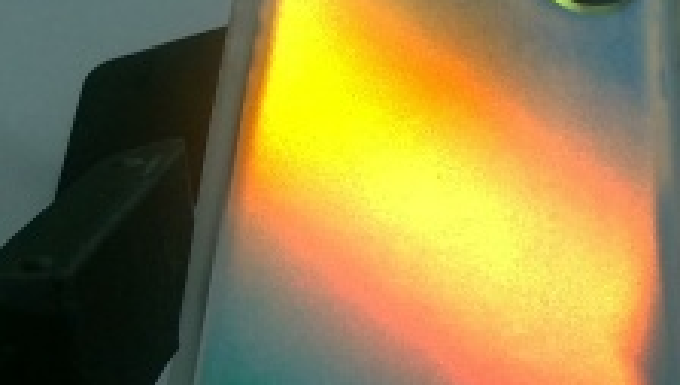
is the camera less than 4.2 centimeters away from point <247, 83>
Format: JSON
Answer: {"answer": false}
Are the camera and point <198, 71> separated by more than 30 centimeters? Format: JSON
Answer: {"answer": false}
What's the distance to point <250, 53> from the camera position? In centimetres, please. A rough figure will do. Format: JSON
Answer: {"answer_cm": 10}
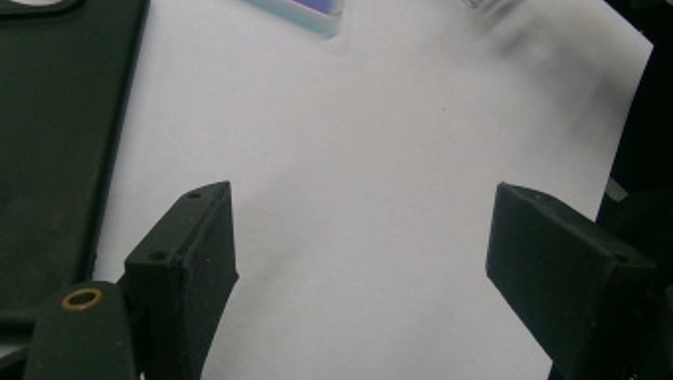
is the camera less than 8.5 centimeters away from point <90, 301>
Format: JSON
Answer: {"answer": true}
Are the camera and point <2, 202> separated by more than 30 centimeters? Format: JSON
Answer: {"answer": false}
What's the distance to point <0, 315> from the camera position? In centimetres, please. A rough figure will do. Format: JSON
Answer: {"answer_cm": 11}
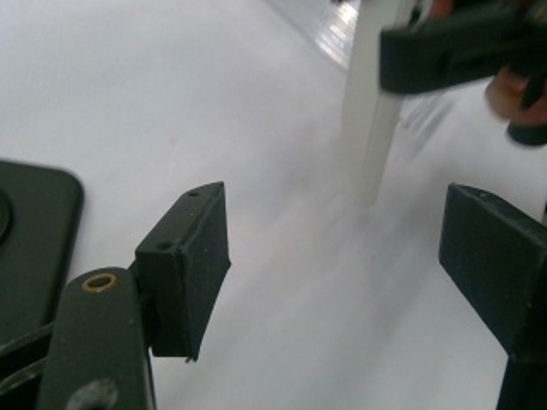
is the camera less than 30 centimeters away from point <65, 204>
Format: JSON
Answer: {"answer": true}
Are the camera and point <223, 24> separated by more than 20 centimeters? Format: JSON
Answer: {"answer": true}
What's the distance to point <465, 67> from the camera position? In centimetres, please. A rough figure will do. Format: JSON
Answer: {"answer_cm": 11}
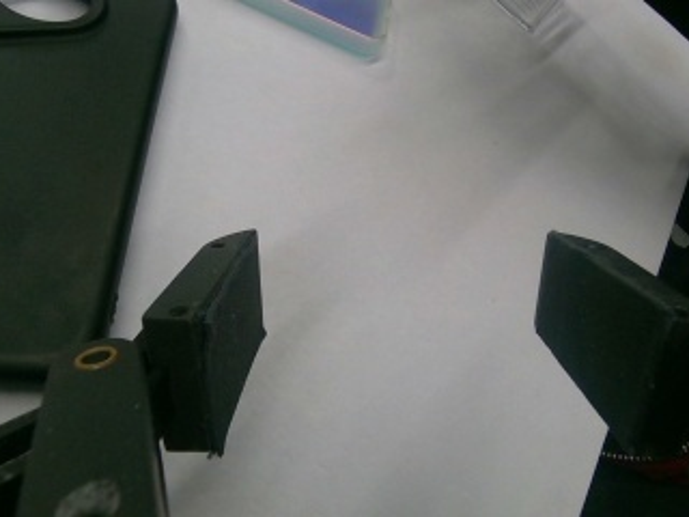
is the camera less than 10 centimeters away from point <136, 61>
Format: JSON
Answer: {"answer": false}
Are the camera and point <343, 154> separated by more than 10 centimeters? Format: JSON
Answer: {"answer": true}
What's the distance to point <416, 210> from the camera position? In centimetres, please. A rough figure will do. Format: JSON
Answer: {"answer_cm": 20}
